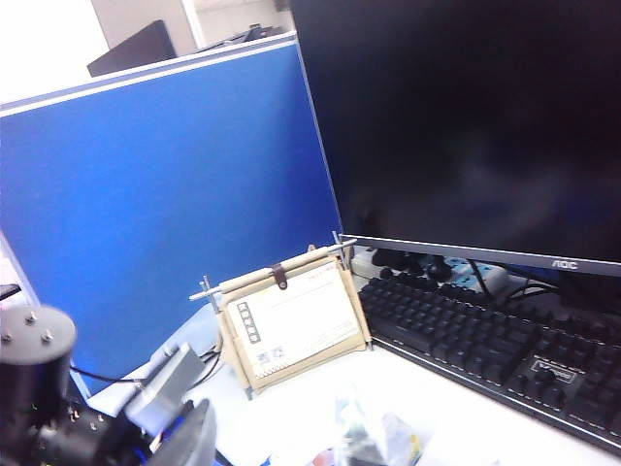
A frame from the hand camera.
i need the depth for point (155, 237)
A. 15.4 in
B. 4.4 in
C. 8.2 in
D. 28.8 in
D
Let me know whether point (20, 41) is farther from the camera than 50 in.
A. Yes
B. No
A
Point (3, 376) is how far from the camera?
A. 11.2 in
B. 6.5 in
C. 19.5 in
A
